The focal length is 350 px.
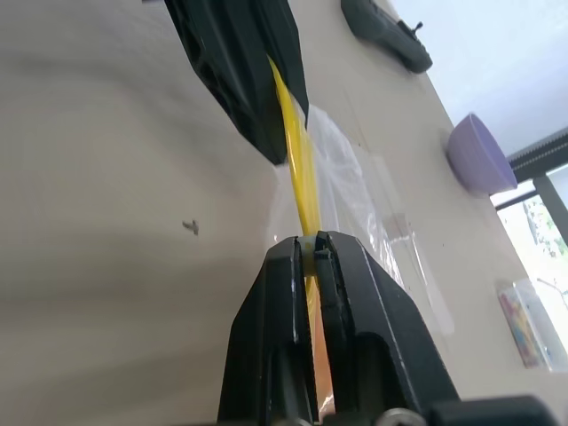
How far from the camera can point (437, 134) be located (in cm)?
54.6

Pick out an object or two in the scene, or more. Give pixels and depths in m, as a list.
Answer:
- strip [298, 172]: 0.103 m

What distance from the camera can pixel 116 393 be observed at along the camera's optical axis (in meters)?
0.115

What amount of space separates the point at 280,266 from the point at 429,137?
0.491m

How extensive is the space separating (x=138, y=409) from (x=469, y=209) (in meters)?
0.503

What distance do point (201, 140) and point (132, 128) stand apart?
3.7 centimetres

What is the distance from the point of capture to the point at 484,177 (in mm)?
466

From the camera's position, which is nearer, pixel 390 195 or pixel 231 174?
pixel 231 174

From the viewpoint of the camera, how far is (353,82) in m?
0.375

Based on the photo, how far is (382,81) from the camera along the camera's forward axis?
45.2cm

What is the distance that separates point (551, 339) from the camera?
420 millimetres

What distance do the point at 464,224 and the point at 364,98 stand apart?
0.222 meters

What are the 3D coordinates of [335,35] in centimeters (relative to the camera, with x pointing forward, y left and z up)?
(39.5, -6.1, 20.2)

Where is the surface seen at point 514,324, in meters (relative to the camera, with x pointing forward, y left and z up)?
(0.415, -0.279, -0.134)

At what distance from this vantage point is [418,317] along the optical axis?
0.064 metres

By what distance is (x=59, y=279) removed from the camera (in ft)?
0.379

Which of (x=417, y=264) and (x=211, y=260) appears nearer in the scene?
(x=211, y=260)

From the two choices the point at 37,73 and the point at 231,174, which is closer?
the point at 37,73
